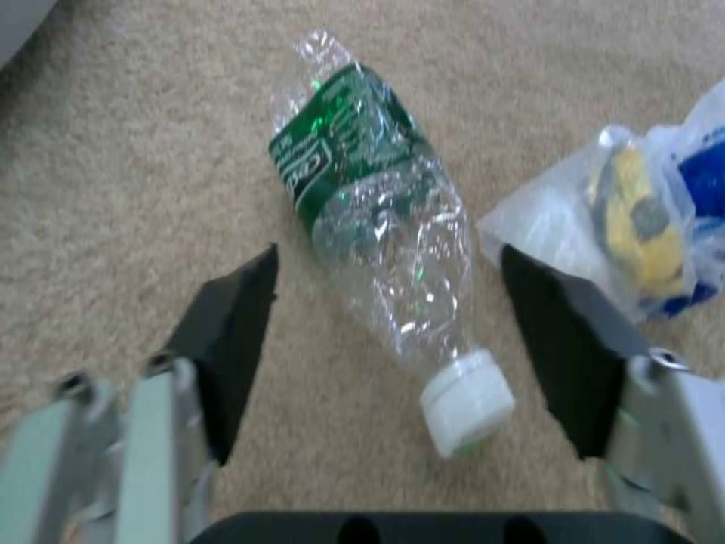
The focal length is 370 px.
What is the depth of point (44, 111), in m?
0.222
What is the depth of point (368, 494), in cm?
15.1
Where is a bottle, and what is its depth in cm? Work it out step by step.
Position in the image: (378, 206)
Opposite edges: (329, 273), (461, 202)
Size in the image = sqrt((461 - 329)**2 + (273 - 202)**2) = 150 px
Actual size ~ 6.9 cm
Distance from the camera = focal length * actual size / size in the image = 370 * 6.9 / 150 = 17.0 cm
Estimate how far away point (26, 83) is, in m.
0.231
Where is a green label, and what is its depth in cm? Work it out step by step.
Position in the image: (353, 131)
Opposite edges: (309, 102), (362, 178)
Size in the image = sqrt((362 - 309)**2 + (178 - 102)**2) = 93 px
Actual size ~ 4.4 cm
Distance from the camera = focal length * actual size / size in the image = 370 * 4.4 / 93 = 17.5 cm
